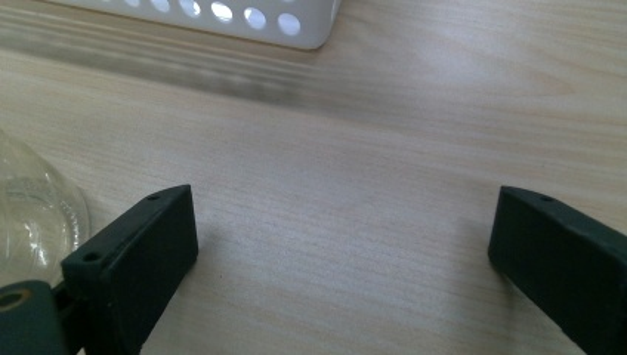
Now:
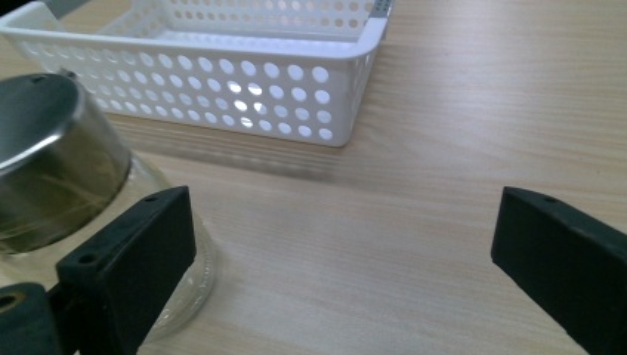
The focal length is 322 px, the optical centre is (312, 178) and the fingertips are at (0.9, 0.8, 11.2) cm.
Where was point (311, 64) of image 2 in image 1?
out of view
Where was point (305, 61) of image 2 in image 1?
out of view
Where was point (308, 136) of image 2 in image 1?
[262, 31]
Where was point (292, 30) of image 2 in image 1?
out of view
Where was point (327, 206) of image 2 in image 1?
[287, 145]
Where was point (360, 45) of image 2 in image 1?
out of view
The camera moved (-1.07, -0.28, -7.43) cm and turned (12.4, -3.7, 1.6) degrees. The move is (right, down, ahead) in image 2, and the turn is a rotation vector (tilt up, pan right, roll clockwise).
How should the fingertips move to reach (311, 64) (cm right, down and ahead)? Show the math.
Match in image 1: out of view, so can't triangulate
Depth by eye ≈ 16.6 cm
Right of the camera = (x - centre x) · depth / focal length = (311 - 312) · 16.6 / 322 = -0.1 cm
Down from the camera = (y - centre y) · depth / focal length = (64 - 178) · 16.6 / 322 = -5.9 cm
From the fingertips = (right, down, depth) - fingertips = (-0.1, -5.9, 16.6) - (0.9, 0.8, 11.2) = (-1.0, -6.7, 5.4) cm
Would closing now pinch that exact spot? no
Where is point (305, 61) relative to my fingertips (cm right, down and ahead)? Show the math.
Match in image 1: out of view, so can't triangulate
Depth by eye ≈ 16.6 cm
Right of the camera = (x - centre x) · depth / focal length = (305 - 312) · 16.6 / 322 = -0.4 cm
Down from the camera = (y - centre y) · depth / focal length = (61 - 178) · 16.6 / 322 = -6.0 cm
From the fingertips = (right, down, depth) - fingertips = (-0.4, -6.0, 16.6) - (0.9, 0.8, 11.2) = (-1.3, -6.8, 5.4) cm
Would closing now pinch that exact spot? no
